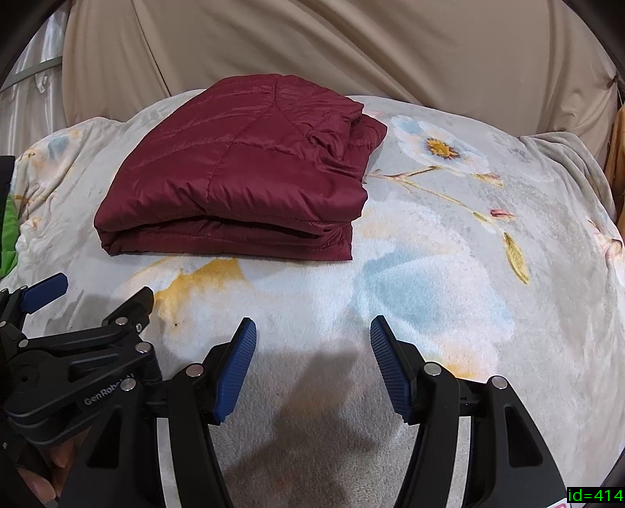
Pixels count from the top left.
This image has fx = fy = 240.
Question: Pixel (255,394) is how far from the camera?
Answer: approximately 11.1 cm

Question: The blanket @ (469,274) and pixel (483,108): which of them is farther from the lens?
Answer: pixel (483,108)

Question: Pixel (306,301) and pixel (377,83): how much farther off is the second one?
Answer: approximately 25.1 cm

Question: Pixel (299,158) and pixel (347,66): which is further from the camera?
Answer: pixel (347,66)

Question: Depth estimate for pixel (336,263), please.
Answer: approximately 17.2 cm

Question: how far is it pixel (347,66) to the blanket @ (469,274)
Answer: approximately 46.4 cm

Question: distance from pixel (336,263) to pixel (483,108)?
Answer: approximately 58.2 cm

